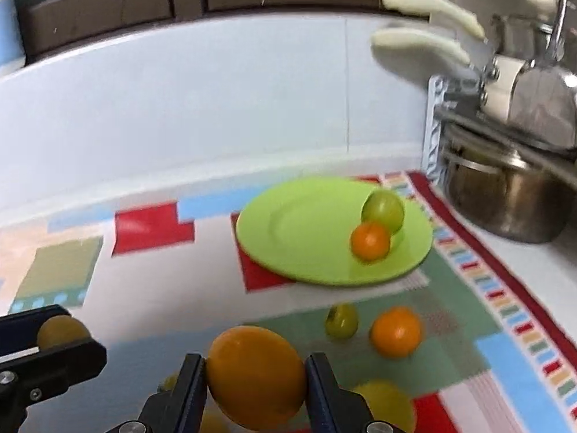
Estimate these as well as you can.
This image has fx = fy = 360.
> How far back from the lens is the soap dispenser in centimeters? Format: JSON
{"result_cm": 29.2}
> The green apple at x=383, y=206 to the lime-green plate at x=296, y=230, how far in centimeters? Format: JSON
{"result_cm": 10.4}
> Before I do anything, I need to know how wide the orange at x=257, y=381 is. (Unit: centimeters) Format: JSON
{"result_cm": 3.0}
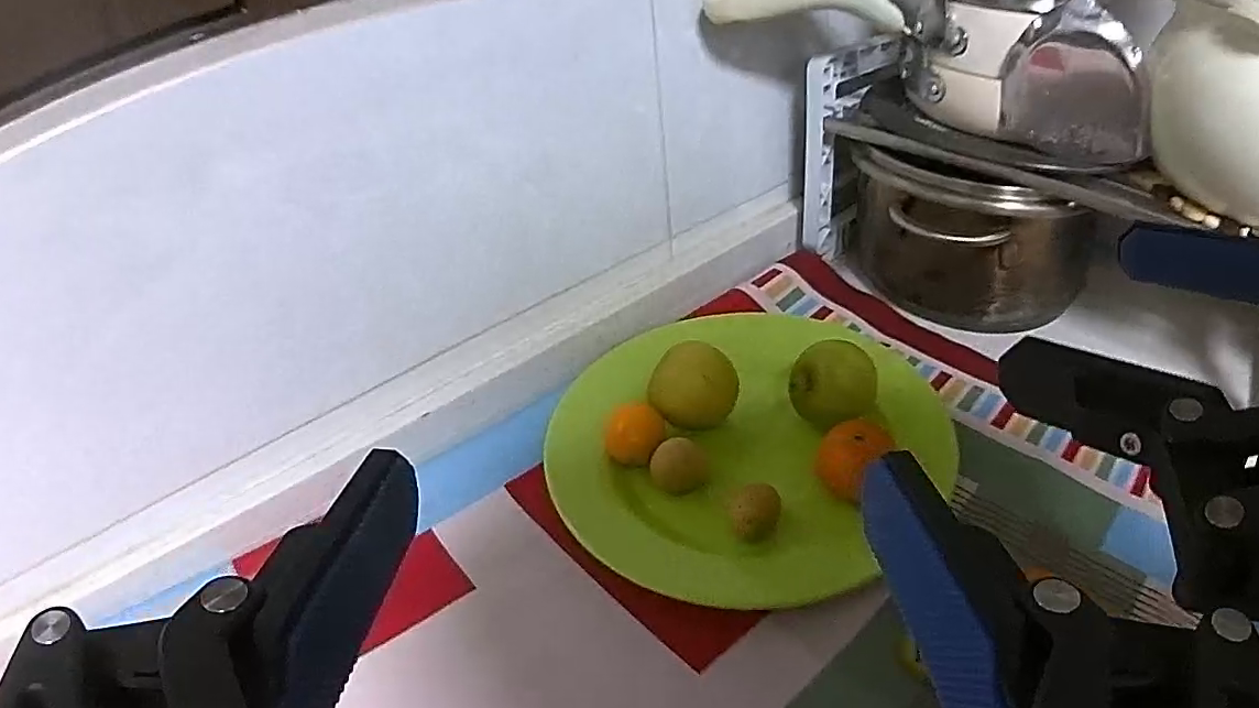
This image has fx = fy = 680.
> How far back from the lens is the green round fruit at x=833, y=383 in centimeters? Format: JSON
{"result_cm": 34.8}
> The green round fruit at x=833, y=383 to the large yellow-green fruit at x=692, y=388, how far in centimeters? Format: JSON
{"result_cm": 7.6}
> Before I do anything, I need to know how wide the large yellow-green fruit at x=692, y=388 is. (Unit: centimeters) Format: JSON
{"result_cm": 4.8}
